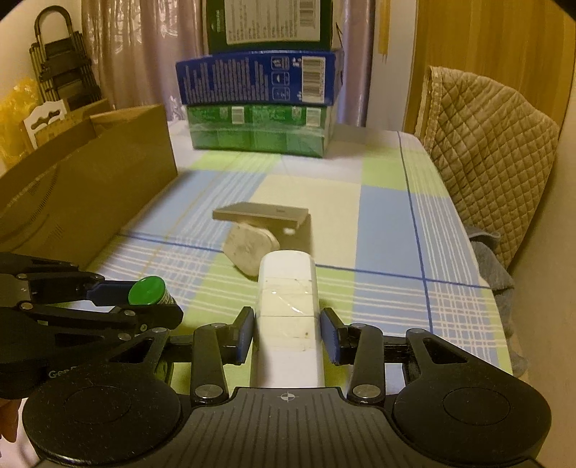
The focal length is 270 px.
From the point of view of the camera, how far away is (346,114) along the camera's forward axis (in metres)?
1.308

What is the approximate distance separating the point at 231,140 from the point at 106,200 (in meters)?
0.256

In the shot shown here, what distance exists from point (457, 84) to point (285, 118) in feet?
1.258

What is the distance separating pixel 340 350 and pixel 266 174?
0.355 metres

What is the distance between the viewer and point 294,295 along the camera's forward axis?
14.6 cm

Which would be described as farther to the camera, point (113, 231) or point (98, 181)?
point (113, 231)

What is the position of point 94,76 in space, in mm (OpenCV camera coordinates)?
(-1390, -1243, 1250)

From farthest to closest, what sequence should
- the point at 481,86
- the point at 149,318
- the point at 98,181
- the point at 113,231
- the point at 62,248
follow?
the point at 481,86, the point at 113,231, the point at 98,181, the point at 62,248, the point at 149,318

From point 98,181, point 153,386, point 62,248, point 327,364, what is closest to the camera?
point 153,386

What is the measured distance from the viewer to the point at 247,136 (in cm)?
44.6

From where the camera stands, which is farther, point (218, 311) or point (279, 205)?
point (279, 205)

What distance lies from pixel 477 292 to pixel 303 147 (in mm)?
345

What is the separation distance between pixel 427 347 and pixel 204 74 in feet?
1.586

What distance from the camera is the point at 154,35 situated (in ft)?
3.480

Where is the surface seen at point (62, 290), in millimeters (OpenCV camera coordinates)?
(-152, 28, 133)

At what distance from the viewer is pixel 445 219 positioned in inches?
12.79

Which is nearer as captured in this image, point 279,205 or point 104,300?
point 104,300

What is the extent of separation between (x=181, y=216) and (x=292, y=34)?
0.314 meters

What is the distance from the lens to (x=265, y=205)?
0.321m

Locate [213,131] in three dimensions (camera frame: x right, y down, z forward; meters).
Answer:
(-0.137, -0.216, 0.451)

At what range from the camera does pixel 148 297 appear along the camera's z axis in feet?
0.530

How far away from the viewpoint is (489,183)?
51.0cm

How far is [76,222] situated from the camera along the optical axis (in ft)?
0.790
